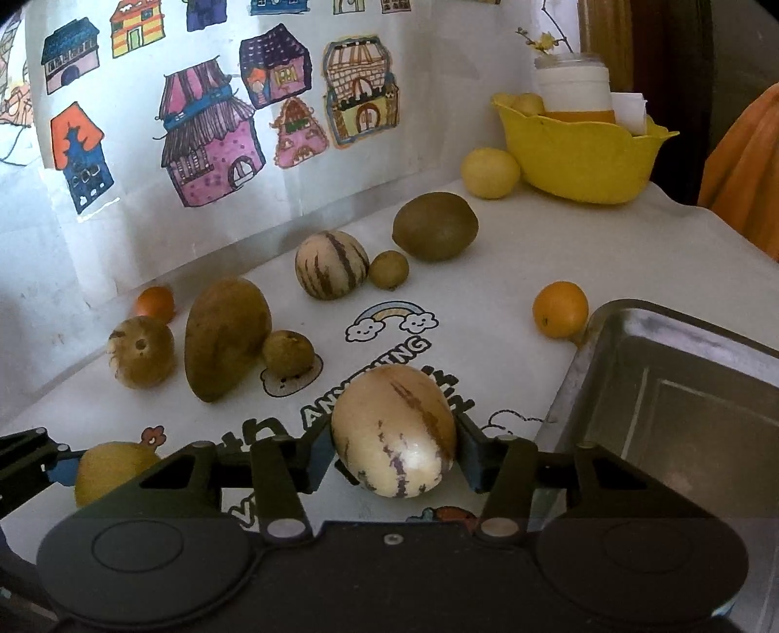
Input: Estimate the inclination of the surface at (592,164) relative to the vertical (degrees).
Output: 16
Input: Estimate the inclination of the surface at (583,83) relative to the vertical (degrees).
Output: 4
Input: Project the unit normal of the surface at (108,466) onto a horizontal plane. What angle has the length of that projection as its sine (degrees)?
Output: 13
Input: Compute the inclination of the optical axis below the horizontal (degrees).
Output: 40
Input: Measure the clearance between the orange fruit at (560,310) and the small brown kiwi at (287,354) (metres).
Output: 0.131
